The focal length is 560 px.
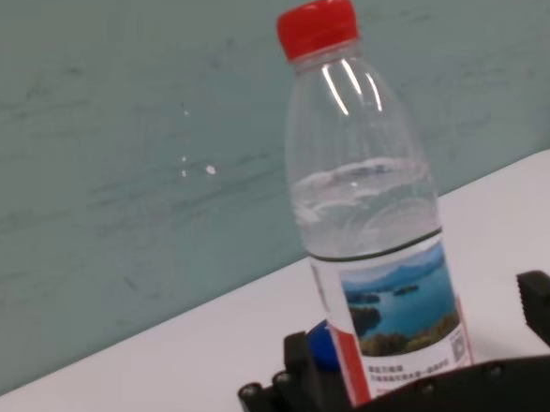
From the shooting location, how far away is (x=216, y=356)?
0.45 m

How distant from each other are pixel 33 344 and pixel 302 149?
1.207ft

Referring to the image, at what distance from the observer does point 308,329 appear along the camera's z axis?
0.45m

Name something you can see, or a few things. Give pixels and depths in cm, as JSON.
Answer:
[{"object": "bottle", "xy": [375, 217], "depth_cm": 22.0}]

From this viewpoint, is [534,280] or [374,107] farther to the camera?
[374,107]

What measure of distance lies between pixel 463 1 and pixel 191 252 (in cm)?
42.0

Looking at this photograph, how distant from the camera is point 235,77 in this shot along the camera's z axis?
542mm

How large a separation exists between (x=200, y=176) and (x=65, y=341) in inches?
7.51

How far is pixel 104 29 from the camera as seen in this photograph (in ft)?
1.59

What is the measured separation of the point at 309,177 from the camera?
9.19 inches

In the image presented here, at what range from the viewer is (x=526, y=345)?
353mm

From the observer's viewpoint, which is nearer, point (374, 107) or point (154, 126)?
point (374, 107)

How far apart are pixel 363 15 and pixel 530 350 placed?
386mm

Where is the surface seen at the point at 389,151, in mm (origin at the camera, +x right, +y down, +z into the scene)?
(46, -22, 225)

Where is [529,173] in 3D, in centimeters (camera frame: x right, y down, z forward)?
(30.2, -3.8, 66.7)

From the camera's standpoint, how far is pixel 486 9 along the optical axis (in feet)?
2.19

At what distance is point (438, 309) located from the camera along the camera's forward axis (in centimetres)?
23.5

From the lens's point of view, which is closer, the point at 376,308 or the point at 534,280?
the point at 534,280
